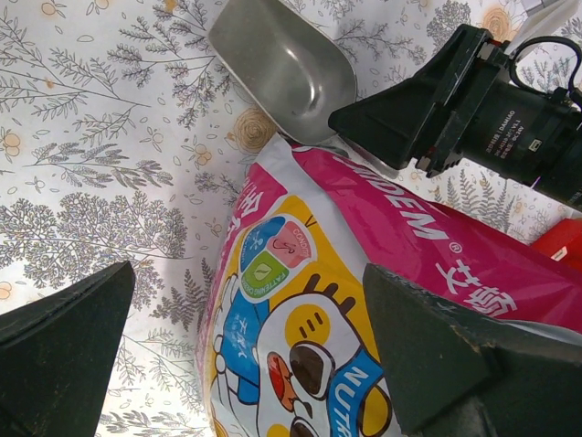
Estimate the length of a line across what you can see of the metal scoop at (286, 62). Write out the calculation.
Actual span ≈ 7.9 cm
Edges: (250, 94), (321, 33)
Span in pixels = √((321 − 250)² + (94 − 33)²) = 94 px
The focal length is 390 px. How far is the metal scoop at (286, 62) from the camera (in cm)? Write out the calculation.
Depth = focal length × actual span / span in pixels = 390 × 7.9 / 94 = 32.8 cm
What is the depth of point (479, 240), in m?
0.232
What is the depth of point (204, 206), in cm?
34.8
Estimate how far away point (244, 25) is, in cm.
32.1
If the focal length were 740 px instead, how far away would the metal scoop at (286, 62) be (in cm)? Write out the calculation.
Depth = focal length × actual span / span in pixels = 740 × 7.9 / 94 = 62.2 cm
